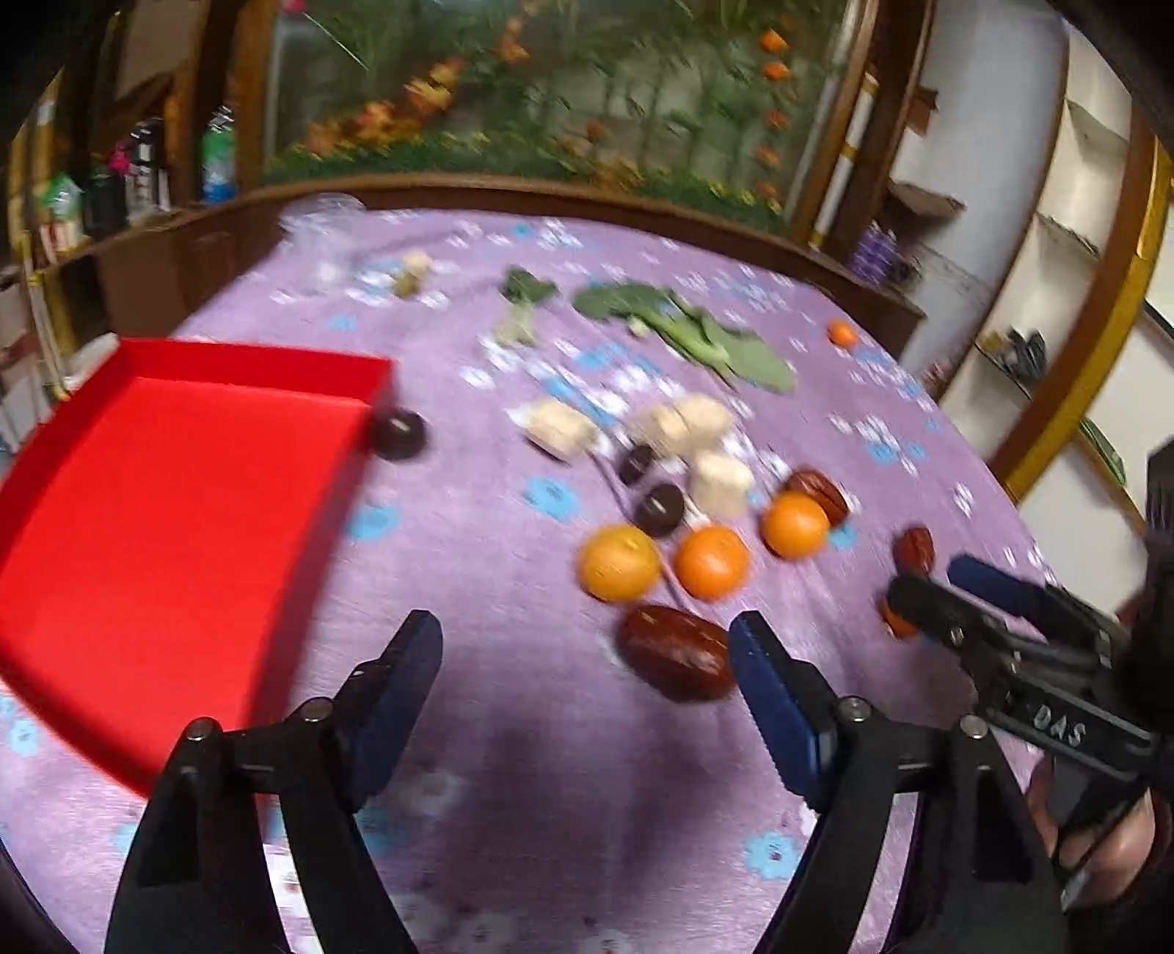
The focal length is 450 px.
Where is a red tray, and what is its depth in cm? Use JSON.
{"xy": [205, 485], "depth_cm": 16.9}
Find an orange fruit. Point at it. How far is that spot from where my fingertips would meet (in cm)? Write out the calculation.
Where the fingertips would meet: pixel (584, 612), depth ~ 13.1 cm
Orange fruit: pixel (711, 564), depth ~ 18.3 cm
Forward = object depth - fingertip depth = 18.3 - 13.1 = 5.2 cm
Right of the fingertips ~ 5.3 cm
Down from the fingertips ~ -0.5 cm
Total distance = sqrt(forward**2 + right**2 + down**2) = sqrt(5.2**2 + 5.3**2 + (-0.5)**2) = 7.4 cm
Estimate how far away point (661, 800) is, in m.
0.13
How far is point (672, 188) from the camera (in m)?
1.14
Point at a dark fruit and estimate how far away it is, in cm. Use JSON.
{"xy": [674, 650], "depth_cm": 15.0}
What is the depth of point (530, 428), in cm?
23.2
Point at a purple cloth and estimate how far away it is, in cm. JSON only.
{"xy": [556, 806], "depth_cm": 12.4}
